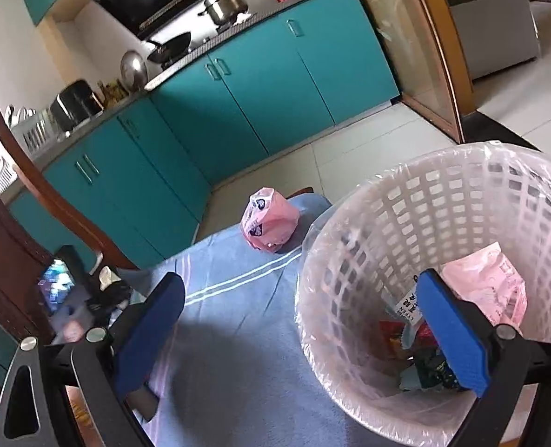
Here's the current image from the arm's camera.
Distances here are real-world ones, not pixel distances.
The segment joining the spot at column 279, row 46 and the spot at column 58, row 150 has a length of 46 inches.
Looking through the camera, the spot at column 279, row 46 is about 51 inches away.
The image puts the spot at column 488, row 257 at a depth of 10 inches.
The spot at column 177, row 28 appears at a camera distance of 60 inches.
Along the camera's viewing axis, the spot at column 221, row 8 is 52 inches out.
Along the camera's viewing axis, the spot at column 58, row 150 is 31 inches out.
